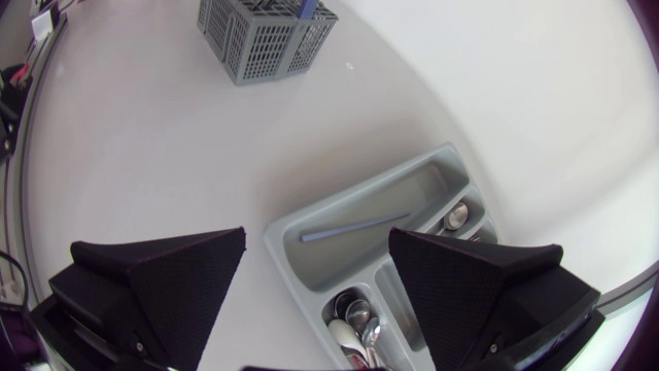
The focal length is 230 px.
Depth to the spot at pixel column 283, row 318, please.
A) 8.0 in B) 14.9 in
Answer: A) 8.0 in
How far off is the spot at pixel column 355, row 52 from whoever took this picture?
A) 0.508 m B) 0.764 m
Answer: A) 0.508 m
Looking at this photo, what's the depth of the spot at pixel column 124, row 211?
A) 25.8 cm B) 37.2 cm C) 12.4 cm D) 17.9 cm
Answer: D) 17.9 cm
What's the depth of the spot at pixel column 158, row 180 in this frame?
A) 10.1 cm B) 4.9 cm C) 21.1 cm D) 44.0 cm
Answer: C) 21.1 cm
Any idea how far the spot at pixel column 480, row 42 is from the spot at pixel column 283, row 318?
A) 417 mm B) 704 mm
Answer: B) 704 mm
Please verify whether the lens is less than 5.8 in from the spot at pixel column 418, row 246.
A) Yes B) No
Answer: A) Yes
